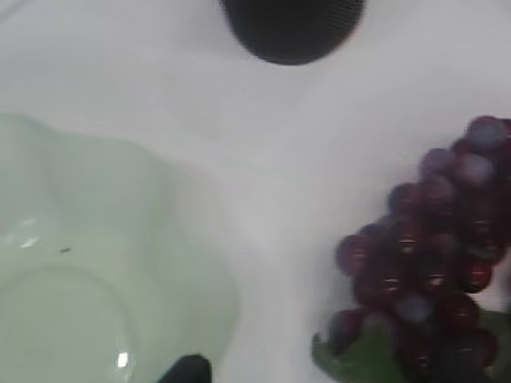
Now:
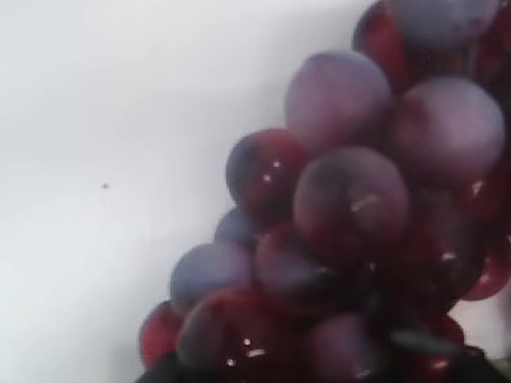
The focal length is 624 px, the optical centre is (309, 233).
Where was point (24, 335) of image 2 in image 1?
[293, 246]
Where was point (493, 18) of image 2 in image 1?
out of view
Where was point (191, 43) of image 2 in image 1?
[392, 143]
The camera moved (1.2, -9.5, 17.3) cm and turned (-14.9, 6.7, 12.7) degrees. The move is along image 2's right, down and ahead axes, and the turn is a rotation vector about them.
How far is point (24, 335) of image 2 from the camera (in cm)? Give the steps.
In image 1: (293, 246)
Lens distortion: small
With the camera's turn undone = (293, 246) rotated by (14.9, -6.7, -12.7) degrees = (203, 93)
Disparity in y = 93 - 335 = -242 px
Pixels from centre = 93 - 233 = -140 px
Depth = (focal length * move down - pixels from centre * move ahead) / disparity = (624 * (-9.5) - (-140) * 17.3) / (-242) = (-5928 - (-2422)) / (-242) = -3506 / (-242) = 14.5 cm
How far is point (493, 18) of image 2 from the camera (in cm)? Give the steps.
In image 1: out of view, so can't triangulate
Depth by eye: about 10.5 cm
